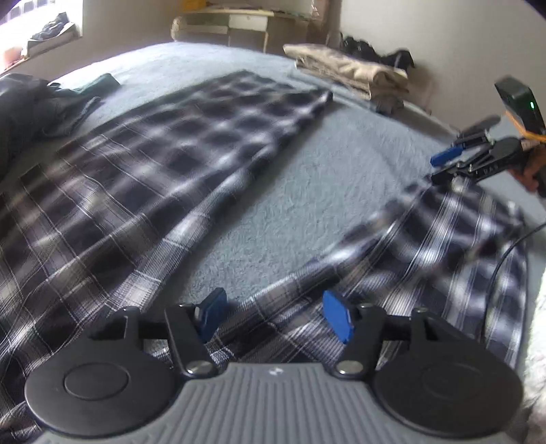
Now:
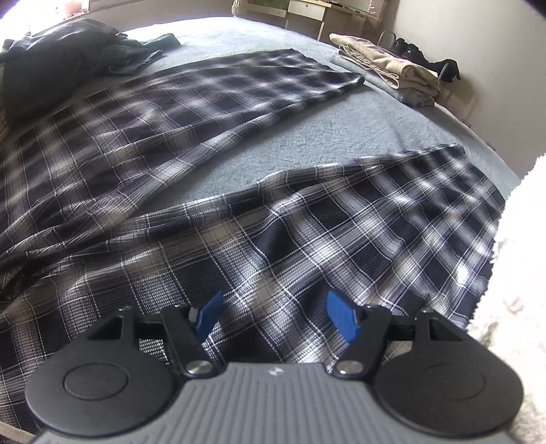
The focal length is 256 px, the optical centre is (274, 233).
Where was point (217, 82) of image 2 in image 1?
[167, 131]
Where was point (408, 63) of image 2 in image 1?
[377, 69]
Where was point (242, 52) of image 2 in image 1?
[189, 84]
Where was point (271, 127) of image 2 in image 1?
[247, 192]
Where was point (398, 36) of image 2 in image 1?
[345, 34]
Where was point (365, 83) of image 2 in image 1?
[334, 98]
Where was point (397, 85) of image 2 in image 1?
[369, 96]
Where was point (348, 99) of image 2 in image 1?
[323, 125]
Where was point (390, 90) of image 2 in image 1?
[361, 101]
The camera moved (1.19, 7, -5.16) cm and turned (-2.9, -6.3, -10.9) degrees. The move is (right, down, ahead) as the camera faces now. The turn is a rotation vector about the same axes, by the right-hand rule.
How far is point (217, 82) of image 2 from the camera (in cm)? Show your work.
Same point in image 1: (167, 131)
Lens distortion: too large to triangulate
Depth by eye: about 32.4 cm
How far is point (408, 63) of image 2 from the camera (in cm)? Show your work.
Same point in image 1: (377, 69)
Lens distortion: too large to triangulate
Depth by eye: about 38.7 cm
